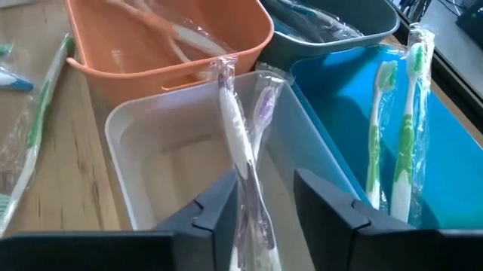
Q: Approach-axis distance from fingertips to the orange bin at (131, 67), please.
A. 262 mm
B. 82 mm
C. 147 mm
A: C
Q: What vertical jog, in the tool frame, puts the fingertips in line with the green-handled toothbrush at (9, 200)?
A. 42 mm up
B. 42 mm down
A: B
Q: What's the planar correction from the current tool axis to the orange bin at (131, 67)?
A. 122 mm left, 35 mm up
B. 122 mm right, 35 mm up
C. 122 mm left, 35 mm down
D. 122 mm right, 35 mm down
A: A
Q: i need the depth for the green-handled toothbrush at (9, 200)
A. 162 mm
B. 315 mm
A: A
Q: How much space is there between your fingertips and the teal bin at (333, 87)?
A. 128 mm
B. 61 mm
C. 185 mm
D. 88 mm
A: C
